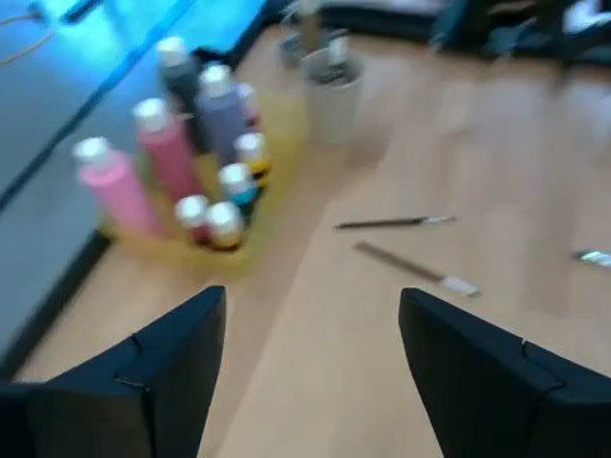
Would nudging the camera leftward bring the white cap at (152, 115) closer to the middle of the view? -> yes
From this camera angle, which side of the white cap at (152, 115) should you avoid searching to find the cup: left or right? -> left
